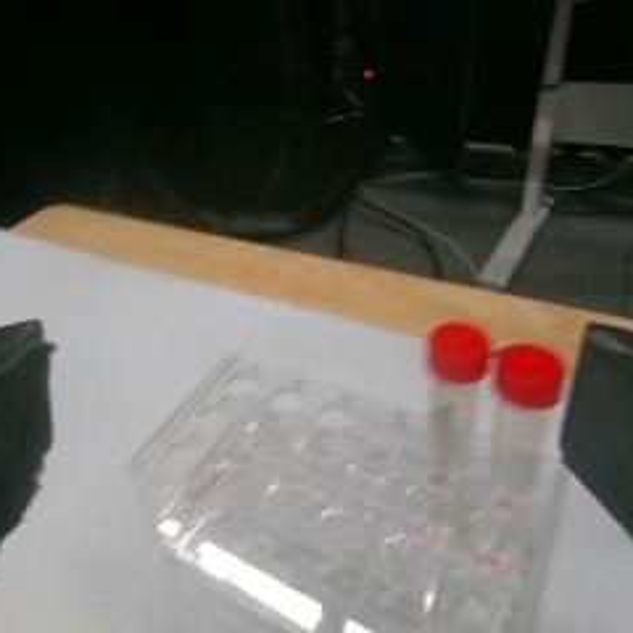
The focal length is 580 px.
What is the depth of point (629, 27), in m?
1.482
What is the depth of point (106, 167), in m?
1.645
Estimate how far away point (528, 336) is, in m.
0.398
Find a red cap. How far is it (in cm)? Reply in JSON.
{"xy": [454, 341], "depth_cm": 18.9}
